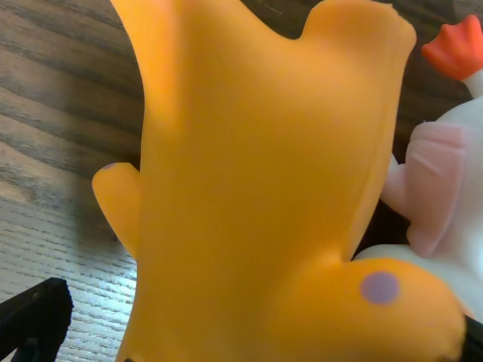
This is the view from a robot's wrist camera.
Prompt: Could you tell me the side and height adjustment to line the gripper up with the orange rubber toy? Give it in m.
Response: 0.020 m to the right; 0.059 m up

